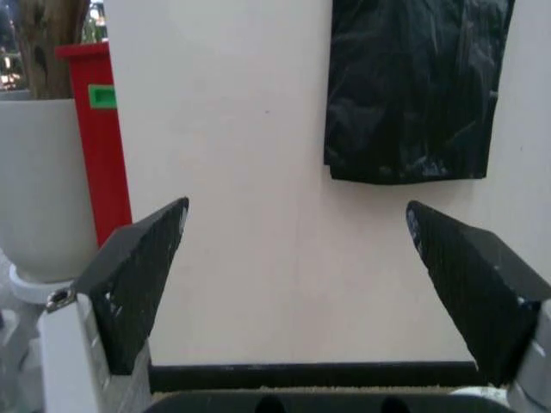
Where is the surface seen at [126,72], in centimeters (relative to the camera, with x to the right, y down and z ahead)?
(-26.2, -18.3, 49.5)

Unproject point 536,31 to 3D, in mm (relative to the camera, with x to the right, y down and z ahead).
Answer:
(450, -227, 471)

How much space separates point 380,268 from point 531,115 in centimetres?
34.1

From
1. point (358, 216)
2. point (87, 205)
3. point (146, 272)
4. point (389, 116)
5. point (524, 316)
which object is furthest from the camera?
point (87, 205)

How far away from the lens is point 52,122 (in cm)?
69.2

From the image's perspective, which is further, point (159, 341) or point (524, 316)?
point (159, 341)

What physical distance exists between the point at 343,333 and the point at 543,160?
46.3 cm

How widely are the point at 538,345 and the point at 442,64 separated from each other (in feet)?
1.523

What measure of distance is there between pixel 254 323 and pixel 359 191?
1.021 feet

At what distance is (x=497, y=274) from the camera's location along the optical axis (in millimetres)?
78

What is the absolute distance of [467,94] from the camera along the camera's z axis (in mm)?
457

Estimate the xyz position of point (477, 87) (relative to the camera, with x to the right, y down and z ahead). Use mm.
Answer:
(341, -152, 459)

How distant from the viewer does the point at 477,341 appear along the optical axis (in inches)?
3.42

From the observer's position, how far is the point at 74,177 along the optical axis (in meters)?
0.743

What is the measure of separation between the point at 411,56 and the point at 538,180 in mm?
344

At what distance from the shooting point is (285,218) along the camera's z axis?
0.563m

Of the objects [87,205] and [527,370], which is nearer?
[527,370]

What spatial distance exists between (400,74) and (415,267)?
31.2cm

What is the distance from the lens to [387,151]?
470mm

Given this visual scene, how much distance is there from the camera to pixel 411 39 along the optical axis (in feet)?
1.396

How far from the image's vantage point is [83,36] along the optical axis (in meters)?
0.810

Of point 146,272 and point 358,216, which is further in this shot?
point 358,216

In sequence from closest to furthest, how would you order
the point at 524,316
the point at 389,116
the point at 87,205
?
the point at 524,316, the point at 389,116, the point at 87,205
